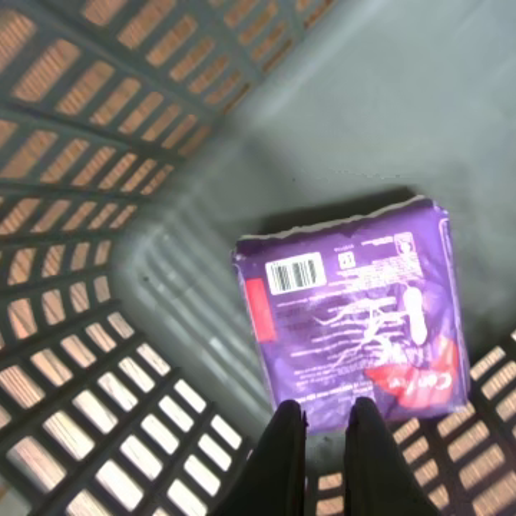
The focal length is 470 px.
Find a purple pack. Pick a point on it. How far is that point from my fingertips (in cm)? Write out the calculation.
Where the fingertips would meet: pixel (312, 424), depth ≈ 9.5 cm
Purple pack: pixel (346, 280), depth ≈ 26.2 cm
Ahead = object depth − fingertip depth = 26.2 − 9.5 = 16.7 cm
Right of the fingertips ≈ 1.7 cm
Down from the fingertips ≈ -2.2 cm
Distance = √(ahead² + right² + down²) = √(16.7² + 1.7² + (-2.2)²) = 16.9 cm
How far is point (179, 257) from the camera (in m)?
0.33
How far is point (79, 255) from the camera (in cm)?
28.5
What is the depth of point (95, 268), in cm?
30.3
